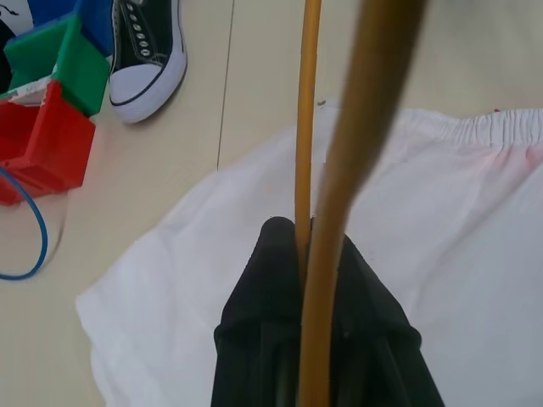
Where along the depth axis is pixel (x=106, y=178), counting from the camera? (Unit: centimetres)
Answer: 40.3 centimetres
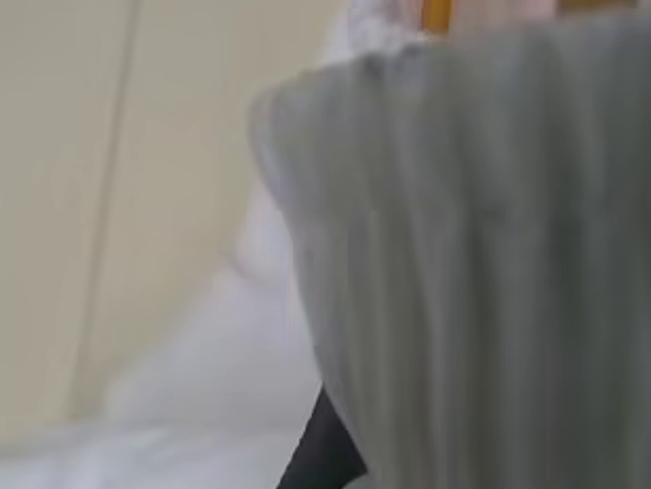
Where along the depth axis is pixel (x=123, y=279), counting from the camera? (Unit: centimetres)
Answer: 27.9 centimetres
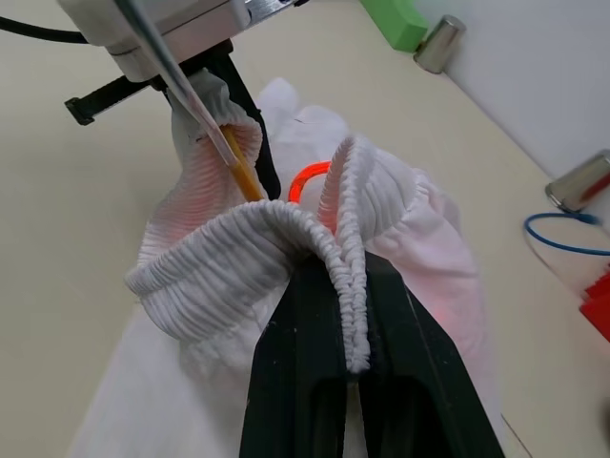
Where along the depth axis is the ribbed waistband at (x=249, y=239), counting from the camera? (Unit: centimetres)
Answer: 8.4 centimetres
